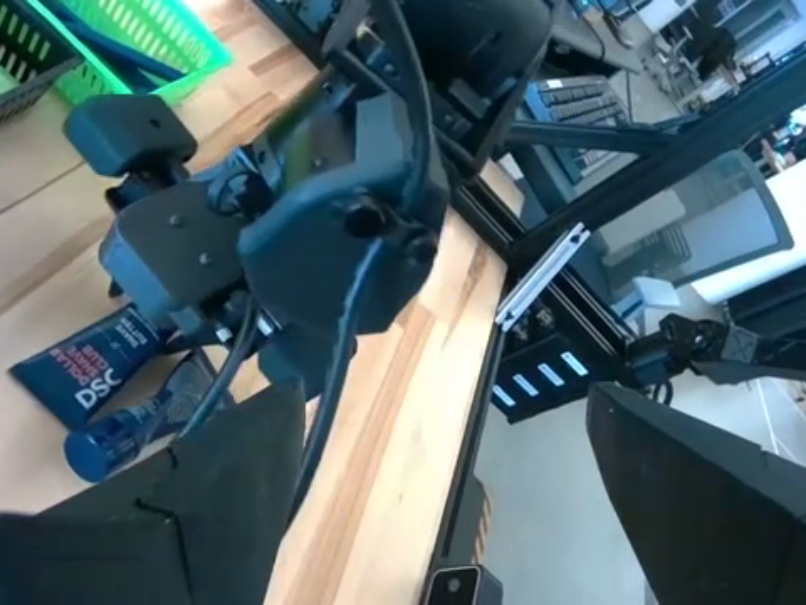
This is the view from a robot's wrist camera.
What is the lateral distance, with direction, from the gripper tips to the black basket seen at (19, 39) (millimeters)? 242 mm left.
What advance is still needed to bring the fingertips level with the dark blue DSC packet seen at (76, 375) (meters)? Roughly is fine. 0.17 m.
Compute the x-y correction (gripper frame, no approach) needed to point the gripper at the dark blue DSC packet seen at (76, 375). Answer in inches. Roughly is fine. 7 in left, 3 in down.
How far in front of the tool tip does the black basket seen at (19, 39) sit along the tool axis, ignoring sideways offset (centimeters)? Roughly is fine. 27 cm.
